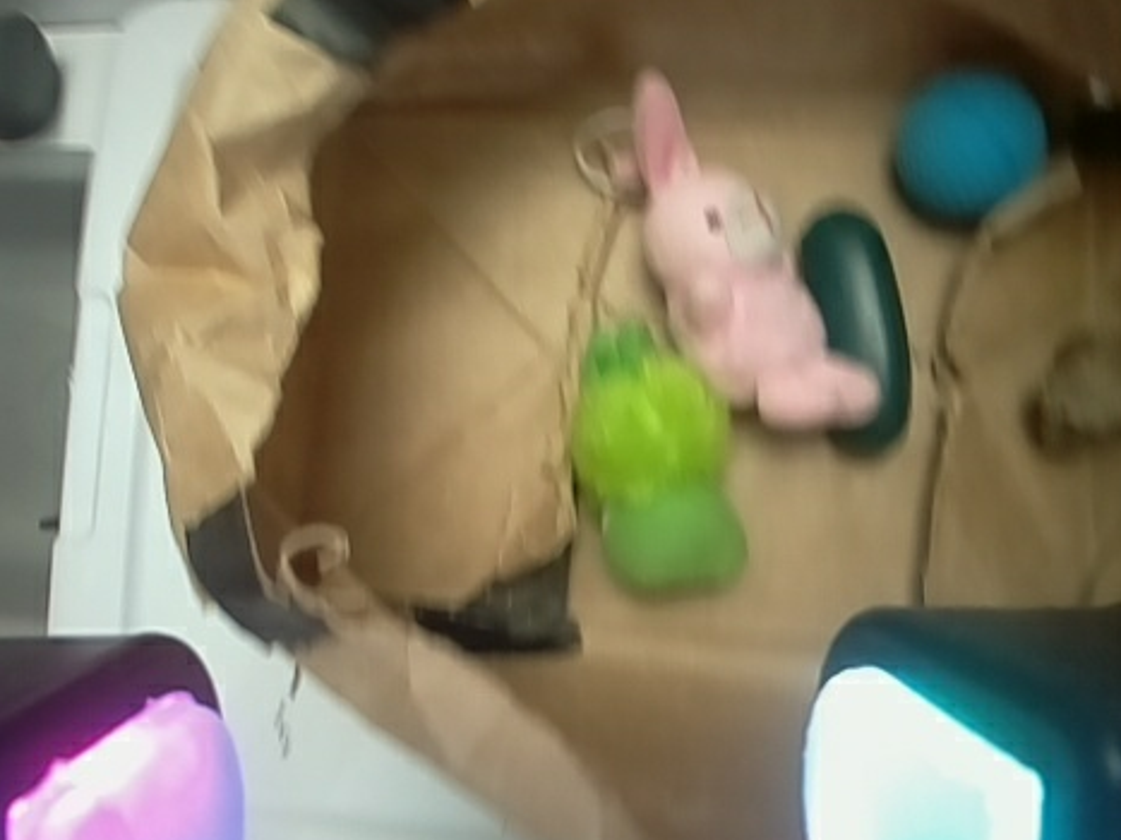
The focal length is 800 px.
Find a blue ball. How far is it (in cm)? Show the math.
Position in the image: (966, 147)
Opposite edges: (902, 190), (1031, 94)
Apparent span = √((1031 - 902)² + (190 - 94)²) = 161 px
True span ≈ 4.1 cm
Depth = focal length × true span / apparent span = 800 × 4.1 / 161 = 20.4 cm
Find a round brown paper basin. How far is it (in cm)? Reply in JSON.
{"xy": [224, 301], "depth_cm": 15.1}
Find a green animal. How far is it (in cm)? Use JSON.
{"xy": [656, 476], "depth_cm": 20.3}
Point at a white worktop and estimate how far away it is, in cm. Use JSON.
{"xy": [126, 111], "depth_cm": 26.5}
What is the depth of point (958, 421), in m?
0.23
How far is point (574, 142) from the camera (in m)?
0.24
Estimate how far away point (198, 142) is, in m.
0.15
